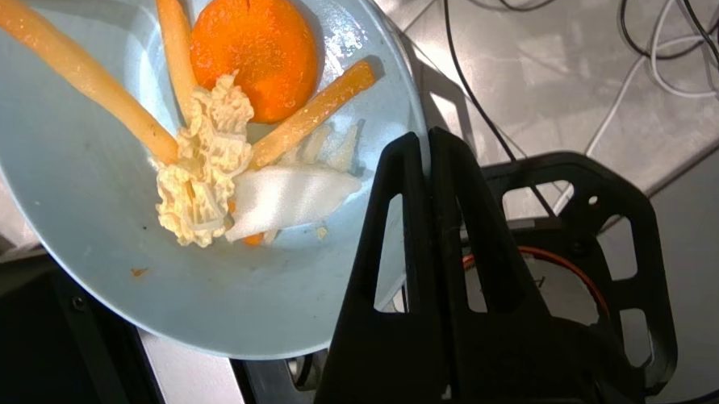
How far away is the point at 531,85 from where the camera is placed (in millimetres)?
905

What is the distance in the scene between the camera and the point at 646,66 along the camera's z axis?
2.832ft

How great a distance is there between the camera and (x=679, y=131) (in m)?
0.909

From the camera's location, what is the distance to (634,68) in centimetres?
86.8

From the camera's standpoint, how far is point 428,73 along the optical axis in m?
0.921

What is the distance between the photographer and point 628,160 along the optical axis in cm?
94.8

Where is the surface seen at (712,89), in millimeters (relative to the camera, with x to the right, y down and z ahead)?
(626, -199, 865)

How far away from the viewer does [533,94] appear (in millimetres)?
912

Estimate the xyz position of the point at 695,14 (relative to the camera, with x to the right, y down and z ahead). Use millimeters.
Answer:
(563, -313, 812)

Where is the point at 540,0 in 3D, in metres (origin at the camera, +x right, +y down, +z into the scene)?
(0.307, -0.342, 0.837)

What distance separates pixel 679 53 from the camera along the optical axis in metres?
0.845

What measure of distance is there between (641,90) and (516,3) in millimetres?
279

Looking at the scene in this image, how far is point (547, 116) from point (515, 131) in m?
0.064

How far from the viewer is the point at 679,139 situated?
915 millimetres
